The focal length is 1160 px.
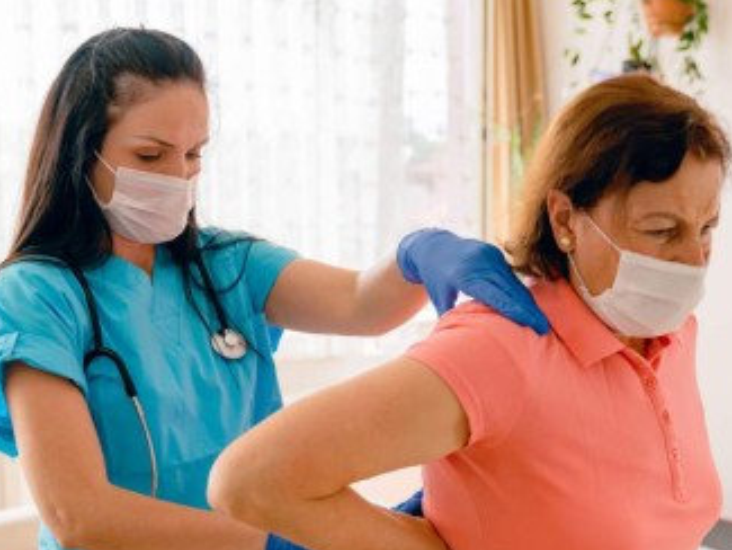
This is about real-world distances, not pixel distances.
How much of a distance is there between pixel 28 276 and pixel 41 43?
1.96 m

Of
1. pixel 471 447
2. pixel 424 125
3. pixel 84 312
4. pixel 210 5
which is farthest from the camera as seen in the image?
pixel 424 125

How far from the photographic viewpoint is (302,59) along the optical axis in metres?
3.51

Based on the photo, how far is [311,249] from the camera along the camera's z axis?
3.60m

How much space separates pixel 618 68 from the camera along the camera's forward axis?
372 centimetres

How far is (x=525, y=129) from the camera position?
4020 mm

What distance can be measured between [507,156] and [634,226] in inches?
116

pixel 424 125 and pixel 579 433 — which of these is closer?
pixel 579 433

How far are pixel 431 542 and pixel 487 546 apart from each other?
0.06 m

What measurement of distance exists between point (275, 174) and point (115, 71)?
220 cm

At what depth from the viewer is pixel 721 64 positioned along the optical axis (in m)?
3.40

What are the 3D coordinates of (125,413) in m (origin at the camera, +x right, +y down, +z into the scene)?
(-0.26, 0.15, 1.23)

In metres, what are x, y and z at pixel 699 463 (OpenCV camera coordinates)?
(0.34, 0.19, 1.16)

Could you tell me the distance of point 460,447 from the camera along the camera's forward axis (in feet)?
3.32

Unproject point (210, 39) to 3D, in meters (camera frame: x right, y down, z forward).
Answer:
(-0.44, -0.67, 3.32)

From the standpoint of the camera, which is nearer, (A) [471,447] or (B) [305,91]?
(A) [471,447]

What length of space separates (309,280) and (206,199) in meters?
1.99

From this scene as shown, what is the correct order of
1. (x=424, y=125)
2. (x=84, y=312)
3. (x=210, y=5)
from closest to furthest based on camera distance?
(x=84, y=312), (x=210, y=5), (x=424, y=125)

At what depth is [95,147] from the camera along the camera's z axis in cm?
131

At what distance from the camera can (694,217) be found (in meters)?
1.12

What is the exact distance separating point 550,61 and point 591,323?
3.06 meters

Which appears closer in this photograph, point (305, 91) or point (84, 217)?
point (84, 217)

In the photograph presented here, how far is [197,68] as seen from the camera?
133cm
